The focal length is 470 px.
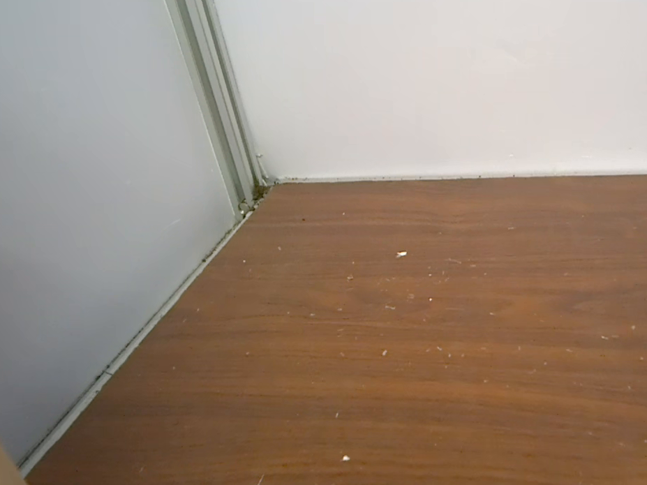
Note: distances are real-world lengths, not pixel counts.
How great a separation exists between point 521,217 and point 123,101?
343 millimetres

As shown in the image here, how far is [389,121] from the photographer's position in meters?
0.50

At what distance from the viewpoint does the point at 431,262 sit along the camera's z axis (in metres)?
0.36

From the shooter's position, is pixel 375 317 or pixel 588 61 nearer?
pixel 375 317

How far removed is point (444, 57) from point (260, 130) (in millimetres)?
220

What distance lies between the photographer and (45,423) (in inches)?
14.36

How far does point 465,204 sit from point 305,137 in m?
0.21

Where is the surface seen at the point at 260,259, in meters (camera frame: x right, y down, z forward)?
(-0.046, 0.014, 0.412)

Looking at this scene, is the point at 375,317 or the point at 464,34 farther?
the point at 464,34

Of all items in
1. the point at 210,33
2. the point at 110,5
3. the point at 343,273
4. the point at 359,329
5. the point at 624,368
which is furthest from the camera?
the point at 210,33

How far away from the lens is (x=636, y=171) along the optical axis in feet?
1.40

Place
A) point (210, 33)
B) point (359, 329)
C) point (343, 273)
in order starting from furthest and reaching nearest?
point (210, 33)
point (343, 273)
point (359, 329)

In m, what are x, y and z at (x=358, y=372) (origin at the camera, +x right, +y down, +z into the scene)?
(0.023, 0.072, 0.281)

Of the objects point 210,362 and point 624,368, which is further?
point 210,362

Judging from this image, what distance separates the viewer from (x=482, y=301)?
304 mm

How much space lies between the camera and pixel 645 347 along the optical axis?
238 millimetres

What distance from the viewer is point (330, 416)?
0.26m

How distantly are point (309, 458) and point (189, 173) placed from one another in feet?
1.08

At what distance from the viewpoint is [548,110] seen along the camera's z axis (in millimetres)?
435

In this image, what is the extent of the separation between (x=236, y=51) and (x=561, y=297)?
15.95 inches

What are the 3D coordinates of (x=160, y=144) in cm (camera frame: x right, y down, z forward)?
(-13.8, -8.2, 47.1)

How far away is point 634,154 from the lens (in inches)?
16.66

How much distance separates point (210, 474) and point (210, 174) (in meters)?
0.33
